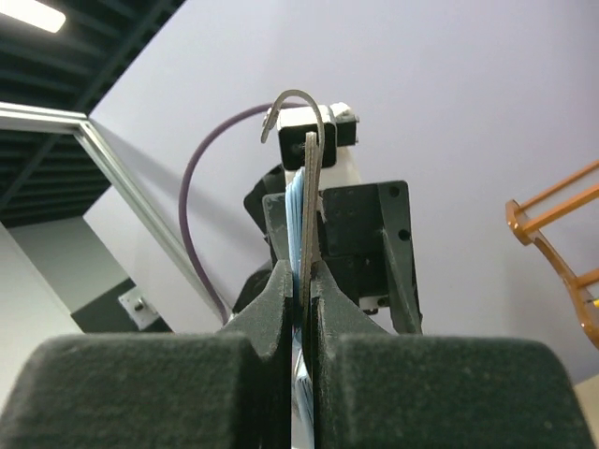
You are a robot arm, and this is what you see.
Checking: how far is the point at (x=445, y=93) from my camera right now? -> 57.7 cm.
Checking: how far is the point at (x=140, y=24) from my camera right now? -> 237.0 cm.
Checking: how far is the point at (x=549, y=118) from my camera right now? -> 55.2 cm.
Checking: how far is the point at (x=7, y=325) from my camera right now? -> 243.9 cm.
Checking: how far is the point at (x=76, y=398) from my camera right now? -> 3.1 cm.
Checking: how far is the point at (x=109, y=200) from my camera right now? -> 100.3 cm.
